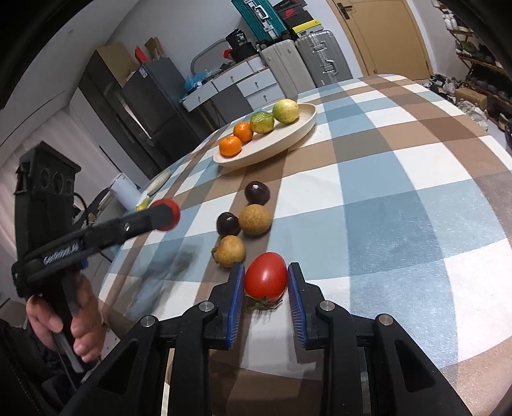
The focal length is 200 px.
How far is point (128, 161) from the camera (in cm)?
249.0
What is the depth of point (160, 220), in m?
0.14
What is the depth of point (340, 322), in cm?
6.7
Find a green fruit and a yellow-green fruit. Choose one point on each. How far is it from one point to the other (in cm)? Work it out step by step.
Green fruit: pixel (262, 120), depth ≈ 32.1 cm
Yellow-green fruit: pixel (255, 220), depth ≈ 16.3 cm
Difference in the image plane ≈ 18.1 cm
Depth difference = 32.1 - 16.3 = 15.8 cm
Total distance = sqrt(difference in the image plane^2 + depth difference^2) = sqrt(18.1^2 + 15.8^2) = 24.0 cm
